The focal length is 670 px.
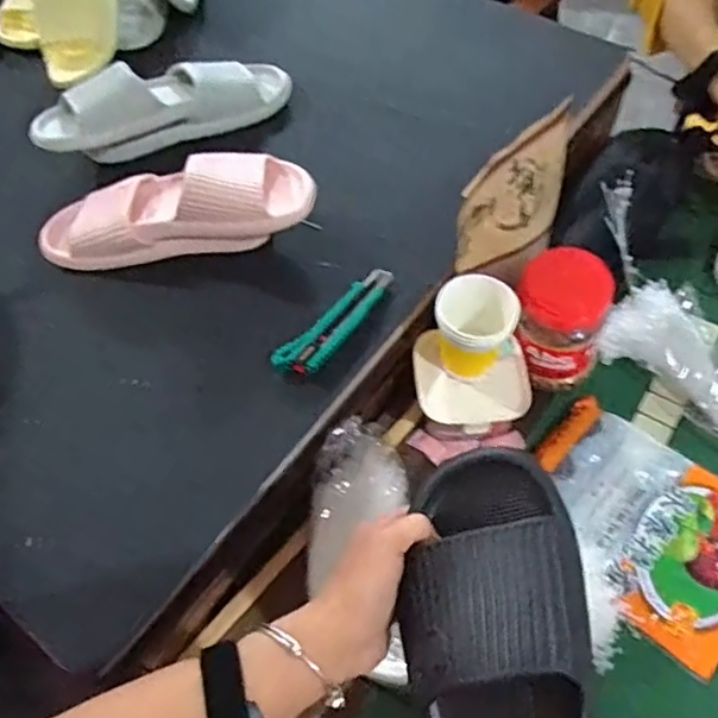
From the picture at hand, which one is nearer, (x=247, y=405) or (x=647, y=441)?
(x=647, y=441)

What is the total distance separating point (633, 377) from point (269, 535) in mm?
421

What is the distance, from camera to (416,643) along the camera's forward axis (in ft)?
1.26

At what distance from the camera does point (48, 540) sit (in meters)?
0.74

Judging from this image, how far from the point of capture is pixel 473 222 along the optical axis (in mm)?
651

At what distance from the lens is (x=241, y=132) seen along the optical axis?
0.86 m

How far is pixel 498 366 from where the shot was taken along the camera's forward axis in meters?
0.69

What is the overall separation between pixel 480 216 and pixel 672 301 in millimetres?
248

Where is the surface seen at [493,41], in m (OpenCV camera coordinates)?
(0.227, -0.536, 1.134)

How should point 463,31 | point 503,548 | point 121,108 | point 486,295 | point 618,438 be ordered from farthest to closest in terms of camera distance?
point 463,31, point 121,108, point 618,438, point 486,295, point 503,548

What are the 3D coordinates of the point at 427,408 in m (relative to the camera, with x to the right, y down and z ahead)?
(0.069, 0.050, 0.676)

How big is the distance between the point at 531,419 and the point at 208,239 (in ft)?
1.31

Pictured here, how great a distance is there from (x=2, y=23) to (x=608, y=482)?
1060 millimetres

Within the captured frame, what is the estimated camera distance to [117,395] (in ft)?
2.50

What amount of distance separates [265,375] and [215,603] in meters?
0.34

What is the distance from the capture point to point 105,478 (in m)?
0.78

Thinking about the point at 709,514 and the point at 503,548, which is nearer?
the point at 503,548

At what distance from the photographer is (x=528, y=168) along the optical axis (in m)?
0.65

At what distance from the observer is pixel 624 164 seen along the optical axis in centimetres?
81.0

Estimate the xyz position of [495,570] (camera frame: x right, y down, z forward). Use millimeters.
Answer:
(75, 116, 368)

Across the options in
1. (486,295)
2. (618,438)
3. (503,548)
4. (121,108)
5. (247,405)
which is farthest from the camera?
(247,405)

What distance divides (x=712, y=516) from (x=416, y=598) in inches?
15.61

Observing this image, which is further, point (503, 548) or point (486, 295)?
point (486, 295)
